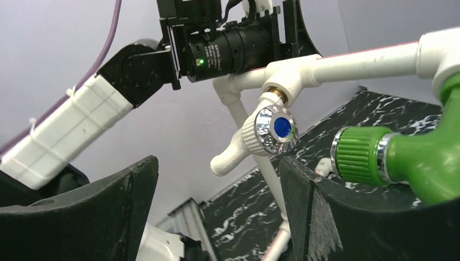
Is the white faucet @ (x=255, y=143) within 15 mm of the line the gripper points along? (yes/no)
No
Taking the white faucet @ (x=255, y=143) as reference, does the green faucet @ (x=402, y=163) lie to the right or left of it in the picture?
Right
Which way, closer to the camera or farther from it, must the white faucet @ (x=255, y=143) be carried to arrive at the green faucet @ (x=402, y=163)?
Closer
